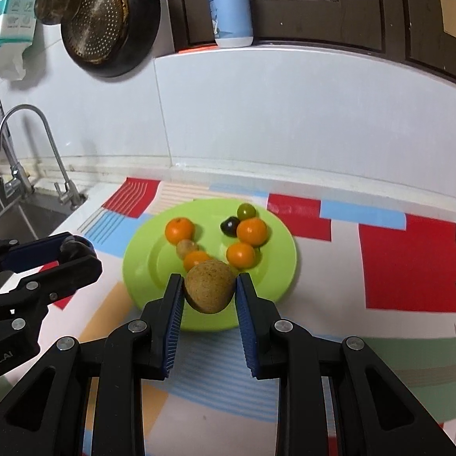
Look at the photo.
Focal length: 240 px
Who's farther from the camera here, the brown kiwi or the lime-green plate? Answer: the lime-green plate
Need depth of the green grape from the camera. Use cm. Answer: 33 cm
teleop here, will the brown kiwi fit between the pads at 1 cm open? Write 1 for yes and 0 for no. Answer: 0
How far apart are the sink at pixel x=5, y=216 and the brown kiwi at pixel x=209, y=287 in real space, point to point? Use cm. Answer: 72 cm
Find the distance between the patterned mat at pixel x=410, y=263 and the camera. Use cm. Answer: 25 cm
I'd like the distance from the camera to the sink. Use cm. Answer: 52 cm
